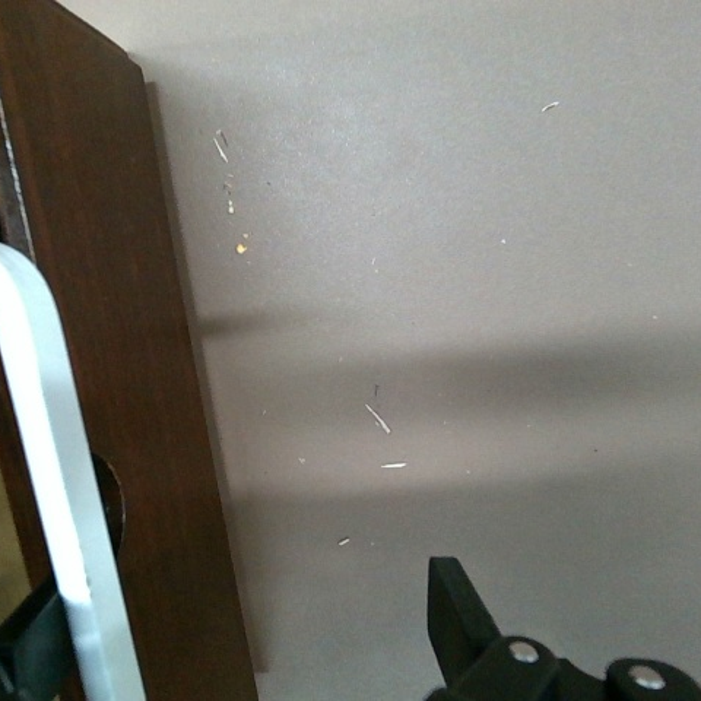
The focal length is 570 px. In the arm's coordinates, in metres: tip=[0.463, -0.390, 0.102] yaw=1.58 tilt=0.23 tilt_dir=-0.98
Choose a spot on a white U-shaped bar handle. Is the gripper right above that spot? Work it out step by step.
White U-shaped bar handle: at (12, 288)
Spot straight below the gripper: (321, 437)
Gap right in the image ≈ -0.040 m
Gap up in the image ≈ 0.086 m
Image right, in the arm's axes = (cos(yaw), sin(yaw)) = (cos(1.58), sin(1.58)) = (-0.009, 1.000)
Image up, in the arm's axes = (-sin(yaw), cos(yaw)) = (-1.000, -0.009)
Move = gap right × image right + gap up × image up = -0.040 × (-0.009, 1.000) + 0.086 × (-1.000, -0.009) = (-0.086, -0.041) m
New position = tip + move = (0.463, -0.390) + (-0.086, -0.041) = (0.377, -0.431) m
Distance to move = √((-0.086)² + (-0.041)²) = 0.095 m
Lined up (within 0.02 m)? 0.095 ≥ 0.02, so no
